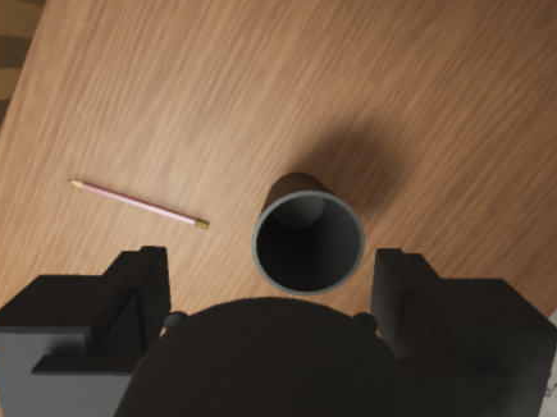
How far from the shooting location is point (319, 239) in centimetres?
34.2

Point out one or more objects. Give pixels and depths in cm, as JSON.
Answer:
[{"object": "cup", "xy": [306, 237], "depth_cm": 35.4}, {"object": "pencil", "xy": [141, 204], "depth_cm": 35.7}]

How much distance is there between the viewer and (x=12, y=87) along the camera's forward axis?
34.94 inches

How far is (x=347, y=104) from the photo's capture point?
345 mm

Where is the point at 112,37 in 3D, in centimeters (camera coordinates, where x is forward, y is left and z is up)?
(32.4, 12.5, 12.8)

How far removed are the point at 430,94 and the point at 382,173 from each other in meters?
0.07

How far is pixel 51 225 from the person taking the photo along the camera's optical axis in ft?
1.20

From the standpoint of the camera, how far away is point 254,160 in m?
0.36

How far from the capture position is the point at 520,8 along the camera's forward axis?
328 millimetres

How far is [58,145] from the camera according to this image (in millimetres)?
346

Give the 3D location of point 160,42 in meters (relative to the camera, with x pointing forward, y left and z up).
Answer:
(0.326, 0.089, 0.125)

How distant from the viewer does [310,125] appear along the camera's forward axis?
13.74 inches

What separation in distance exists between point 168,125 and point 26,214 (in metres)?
0.15
